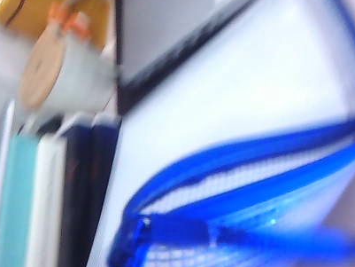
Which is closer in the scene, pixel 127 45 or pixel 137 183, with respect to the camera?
pixel 137 183

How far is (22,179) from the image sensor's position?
1.242 feet

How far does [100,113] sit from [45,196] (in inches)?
5.39

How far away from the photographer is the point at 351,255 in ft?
0.705

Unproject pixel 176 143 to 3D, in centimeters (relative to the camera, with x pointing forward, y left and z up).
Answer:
(35.2, 0.1, -0.9)

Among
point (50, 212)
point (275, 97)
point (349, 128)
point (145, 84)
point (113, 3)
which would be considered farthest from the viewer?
point (113, 3)

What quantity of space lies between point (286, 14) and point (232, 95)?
7.1cm

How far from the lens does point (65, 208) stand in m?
0.369

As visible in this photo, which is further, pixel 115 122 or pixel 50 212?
pixel 115 122

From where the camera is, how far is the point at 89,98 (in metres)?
0.454

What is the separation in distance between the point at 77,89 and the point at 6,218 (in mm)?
156

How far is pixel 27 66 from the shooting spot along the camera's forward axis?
1.573ft

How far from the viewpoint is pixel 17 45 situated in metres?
0.503

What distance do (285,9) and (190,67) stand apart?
0.100 m

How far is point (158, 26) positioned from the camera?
15.20 inches

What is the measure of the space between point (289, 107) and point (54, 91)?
0.255 meters

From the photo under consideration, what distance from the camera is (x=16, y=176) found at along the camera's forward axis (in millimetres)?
378

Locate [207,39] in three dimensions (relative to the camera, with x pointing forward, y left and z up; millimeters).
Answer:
(347, -26, 81)

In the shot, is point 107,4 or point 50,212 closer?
point 50,212

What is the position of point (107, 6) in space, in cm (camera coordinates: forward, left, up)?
(54.5, 9.6, 17.3)

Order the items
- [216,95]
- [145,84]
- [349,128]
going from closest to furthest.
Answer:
[349,128] → [216,95] → [145,84]

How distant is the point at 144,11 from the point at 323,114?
0.766 ft

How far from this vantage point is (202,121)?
33.5 cm
